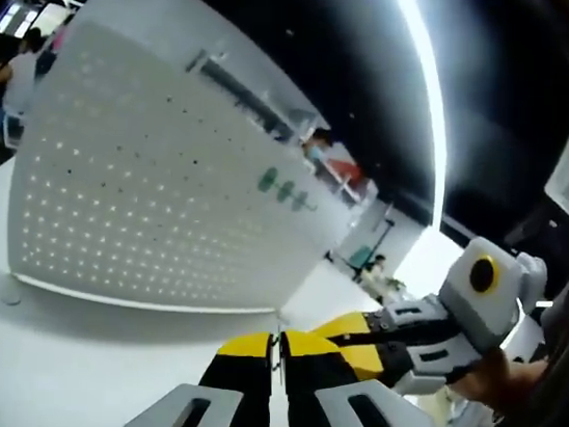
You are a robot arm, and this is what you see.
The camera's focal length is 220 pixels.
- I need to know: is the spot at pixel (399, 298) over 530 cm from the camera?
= No.
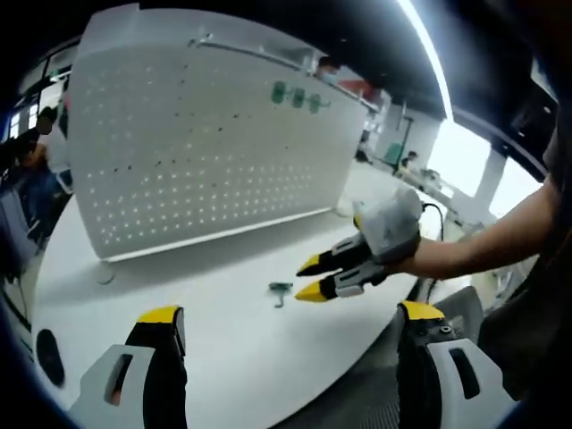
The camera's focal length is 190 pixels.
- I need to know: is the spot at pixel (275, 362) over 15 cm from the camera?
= Yes.
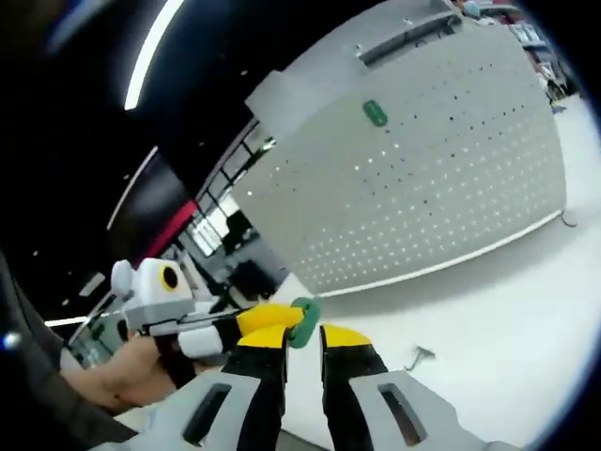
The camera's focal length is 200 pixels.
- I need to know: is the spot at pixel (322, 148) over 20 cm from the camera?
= Yes.
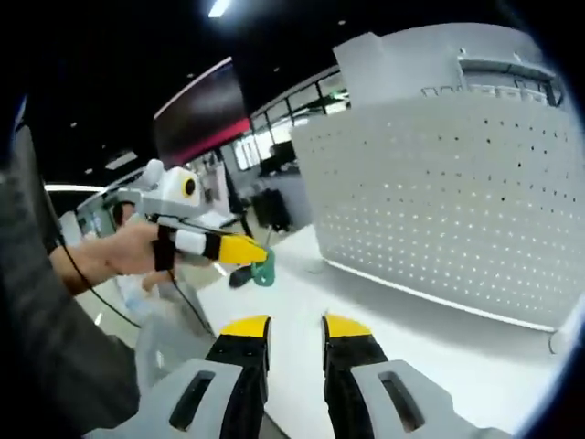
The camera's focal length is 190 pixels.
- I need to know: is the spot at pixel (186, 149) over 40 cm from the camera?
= Yes.
